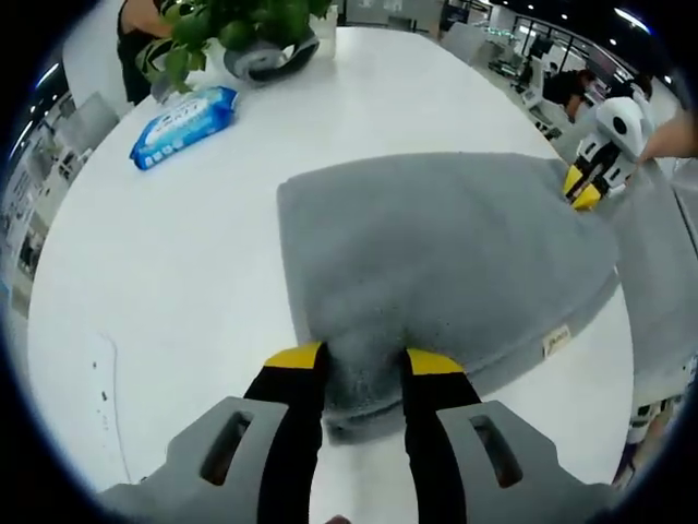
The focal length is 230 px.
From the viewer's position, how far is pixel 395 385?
0.349ft

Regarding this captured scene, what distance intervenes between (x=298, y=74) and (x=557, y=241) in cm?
47.1

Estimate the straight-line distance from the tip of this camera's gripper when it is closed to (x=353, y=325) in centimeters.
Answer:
1.0

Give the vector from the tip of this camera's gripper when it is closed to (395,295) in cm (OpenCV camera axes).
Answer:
(2.4, -2.6, 0.9)

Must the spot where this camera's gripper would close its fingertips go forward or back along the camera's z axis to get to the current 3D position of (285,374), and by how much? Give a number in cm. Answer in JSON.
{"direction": "back", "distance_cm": 4.3}

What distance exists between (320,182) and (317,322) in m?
0.11

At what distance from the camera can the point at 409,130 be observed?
0.25 m

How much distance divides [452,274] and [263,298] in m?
0.12

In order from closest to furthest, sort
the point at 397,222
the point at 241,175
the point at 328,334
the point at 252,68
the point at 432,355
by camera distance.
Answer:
the point at 432,355 → the point at 328,334 → the point at 397,222 → the point at 241,175 → the point at 252,68

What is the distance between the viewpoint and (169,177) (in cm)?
19.4

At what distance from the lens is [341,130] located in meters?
0.24

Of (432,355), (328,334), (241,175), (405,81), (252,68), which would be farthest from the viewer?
(405,81)

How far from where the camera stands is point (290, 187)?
0.569 ft

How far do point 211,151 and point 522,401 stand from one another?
0.39 meters

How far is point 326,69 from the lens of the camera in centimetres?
34.3

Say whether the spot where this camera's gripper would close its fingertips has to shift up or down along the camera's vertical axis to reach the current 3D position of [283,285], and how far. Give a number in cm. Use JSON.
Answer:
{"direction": "up", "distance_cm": 2.9}

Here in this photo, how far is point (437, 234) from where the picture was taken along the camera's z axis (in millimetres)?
154

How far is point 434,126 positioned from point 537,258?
207 mm

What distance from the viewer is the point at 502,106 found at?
0.33m

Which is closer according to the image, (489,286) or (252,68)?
(489,286)

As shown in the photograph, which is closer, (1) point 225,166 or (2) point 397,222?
(2) point 397,222

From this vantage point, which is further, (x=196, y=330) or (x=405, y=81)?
(x=405, y=81)

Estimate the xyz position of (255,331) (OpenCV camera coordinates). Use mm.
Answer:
(-67, 50, 133)

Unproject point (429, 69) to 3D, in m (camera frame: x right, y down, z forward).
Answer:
(0.162, -0.424, 0.390)

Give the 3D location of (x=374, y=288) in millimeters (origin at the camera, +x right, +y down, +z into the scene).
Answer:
(9, 21, 135)

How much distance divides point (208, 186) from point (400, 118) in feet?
0.79

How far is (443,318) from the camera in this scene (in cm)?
12.7
